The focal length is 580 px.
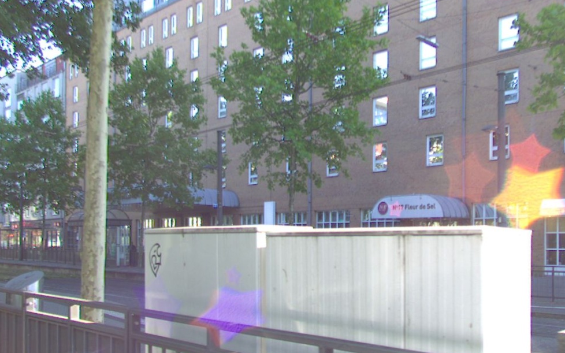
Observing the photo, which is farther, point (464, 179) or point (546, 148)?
point (464, 179)

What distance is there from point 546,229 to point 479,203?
375 cm

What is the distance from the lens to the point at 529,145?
28674 millimetres

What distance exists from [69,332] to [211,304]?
6.33 meters

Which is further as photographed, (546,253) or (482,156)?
(482,156)

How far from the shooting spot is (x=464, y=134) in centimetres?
3114

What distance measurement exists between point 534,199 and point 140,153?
19.5 m

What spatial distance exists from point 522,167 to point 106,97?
2748 cm

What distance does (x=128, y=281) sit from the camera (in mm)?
25365

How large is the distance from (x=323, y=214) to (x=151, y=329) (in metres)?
29.5

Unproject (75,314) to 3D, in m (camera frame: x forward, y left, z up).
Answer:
(10.96, 3.93, -2.56)

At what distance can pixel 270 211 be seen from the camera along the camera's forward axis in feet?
137

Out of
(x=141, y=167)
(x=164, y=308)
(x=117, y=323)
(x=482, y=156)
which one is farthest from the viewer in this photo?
(x=141, y=167)

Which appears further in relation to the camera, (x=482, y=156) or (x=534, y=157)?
(x=482, y=156)

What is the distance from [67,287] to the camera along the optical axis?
2212 centimetres

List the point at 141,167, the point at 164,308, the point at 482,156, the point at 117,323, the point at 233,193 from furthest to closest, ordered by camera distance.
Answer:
the point at 233,193, the point at 141,167, the point at 482,156, the point at 164,308, the point at 117,323

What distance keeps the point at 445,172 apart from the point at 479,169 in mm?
2064

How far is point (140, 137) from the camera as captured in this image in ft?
95.6

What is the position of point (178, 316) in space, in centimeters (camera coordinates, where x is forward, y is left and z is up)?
(1277, 231, -305)

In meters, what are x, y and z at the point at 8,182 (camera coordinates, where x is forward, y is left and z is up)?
(40.49, 18.69, -0.47)

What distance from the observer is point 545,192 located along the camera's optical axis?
27.8m

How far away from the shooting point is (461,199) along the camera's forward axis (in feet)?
102

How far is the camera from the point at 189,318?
12.5 m
